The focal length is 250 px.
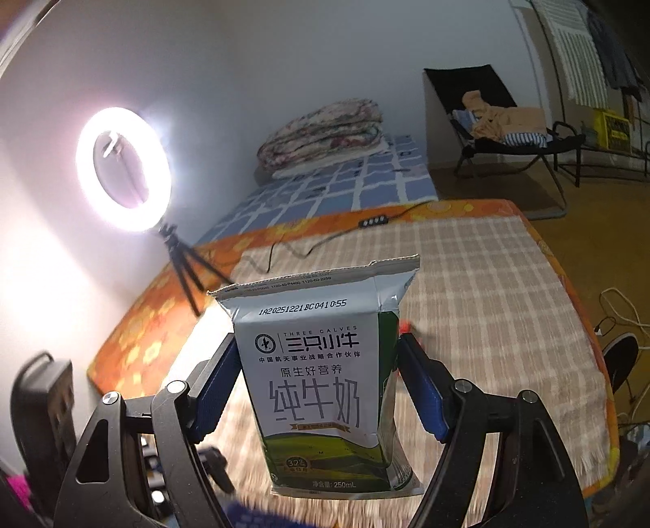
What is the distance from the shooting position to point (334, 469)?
9.0cm

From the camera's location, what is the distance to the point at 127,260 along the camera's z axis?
28.40 inches

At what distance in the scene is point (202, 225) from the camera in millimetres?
1081

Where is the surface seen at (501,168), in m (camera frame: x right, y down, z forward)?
(1.235, -0.691, 1.272)

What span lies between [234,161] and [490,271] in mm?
1385

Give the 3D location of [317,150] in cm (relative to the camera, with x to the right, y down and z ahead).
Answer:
(-1.5, -64.6, 124.4)

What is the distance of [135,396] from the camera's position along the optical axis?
1.157 feet

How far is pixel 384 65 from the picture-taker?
47.43 inches

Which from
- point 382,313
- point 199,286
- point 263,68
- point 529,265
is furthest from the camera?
point 263,68

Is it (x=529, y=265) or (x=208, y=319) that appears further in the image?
(x=208, y=319)

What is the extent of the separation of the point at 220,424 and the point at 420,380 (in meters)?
0.299

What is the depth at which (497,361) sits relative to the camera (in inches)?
8.59

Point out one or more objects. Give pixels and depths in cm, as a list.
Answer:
- milk carton (321, 378): 9.2 cm

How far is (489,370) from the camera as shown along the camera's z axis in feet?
0.701

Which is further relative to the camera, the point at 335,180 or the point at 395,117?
the point at 395,117

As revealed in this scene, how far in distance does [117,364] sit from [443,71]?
83.68 inches

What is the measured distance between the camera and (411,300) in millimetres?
339

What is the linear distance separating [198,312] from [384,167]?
0.879m
